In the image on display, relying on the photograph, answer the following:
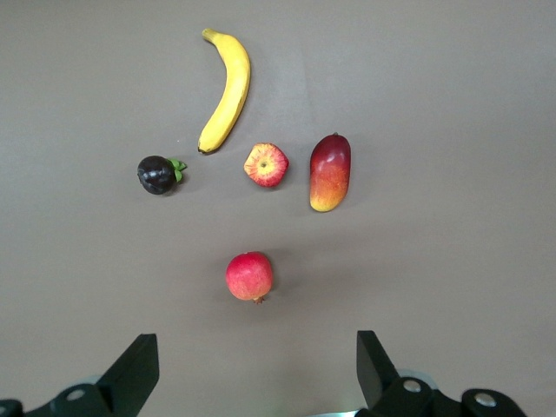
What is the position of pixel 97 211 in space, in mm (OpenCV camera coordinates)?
(-319, -1, 583)

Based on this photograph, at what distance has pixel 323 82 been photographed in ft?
1.76

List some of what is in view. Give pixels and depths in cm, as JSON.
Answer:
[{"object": "elongated dark-red-and-orange mango", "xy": [330, 170], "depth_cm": 50.5}]

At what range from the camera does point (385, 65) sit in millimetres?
529

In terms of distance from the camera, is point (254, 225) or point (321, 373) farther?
point (321, 373)

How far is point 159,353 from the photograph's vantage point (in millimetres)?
628

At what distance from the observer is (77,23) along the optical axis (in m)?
0.53

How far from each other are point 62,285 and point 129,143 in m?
0.29

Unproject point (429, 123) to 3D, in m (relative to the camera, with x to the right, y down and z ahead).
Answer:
(0.241, -0.143, 0.542)

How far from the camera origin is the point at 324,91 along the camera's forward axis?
21.18 inches

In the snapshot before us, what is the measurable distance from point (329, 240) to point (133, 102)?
399 millimetres

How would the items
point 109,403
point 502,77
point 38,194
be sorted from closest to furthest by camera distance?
point 109,403 → point 502,77 → point 38,194

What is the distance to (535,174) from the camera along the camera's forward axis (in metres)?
0.55

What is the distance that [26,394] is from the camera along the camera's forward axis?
650mm

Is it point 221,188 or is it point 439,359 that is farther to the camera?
point 439,359

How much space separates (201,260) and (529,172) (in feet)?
1.88

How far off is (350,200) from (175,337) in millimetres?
406

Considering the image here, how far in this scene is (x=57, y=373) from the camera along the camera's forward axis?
0.64m
